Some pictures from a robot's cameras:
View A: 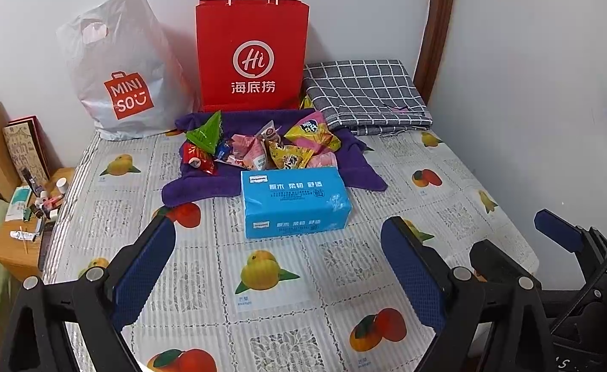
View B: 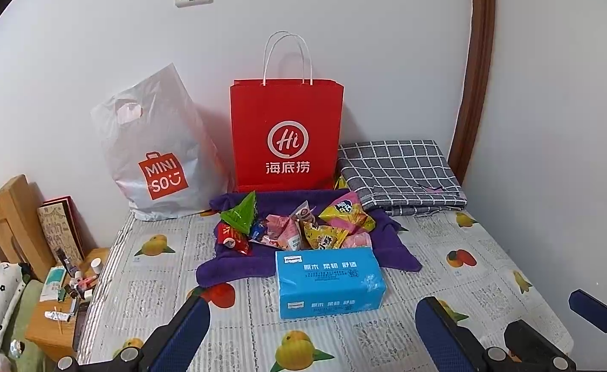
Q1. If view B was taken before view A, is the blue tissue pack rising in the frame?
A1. yes

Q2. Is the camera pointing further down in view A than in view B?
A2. yes

